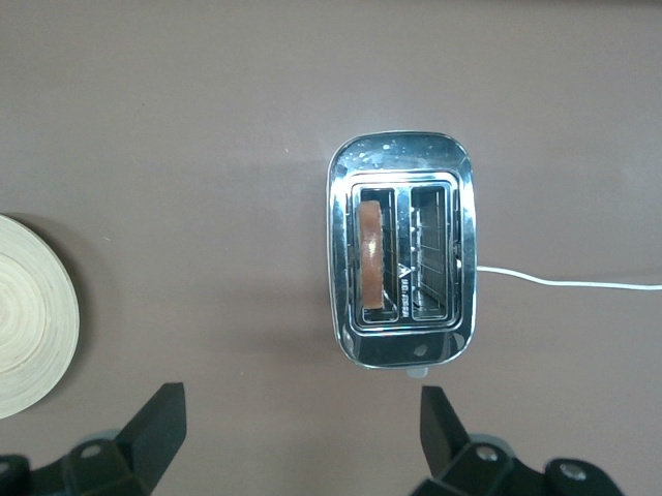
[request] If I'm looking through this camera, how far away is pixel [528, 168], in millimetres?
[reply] Roughly 595 mm
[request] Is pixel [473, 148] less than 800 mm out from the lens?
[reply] Yes
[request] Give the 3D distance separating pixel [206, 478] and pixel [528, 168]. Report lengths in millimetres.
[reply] Roughly 686 mm
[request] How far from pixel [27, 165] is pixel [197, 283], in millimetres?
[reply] Roughly 297 mm
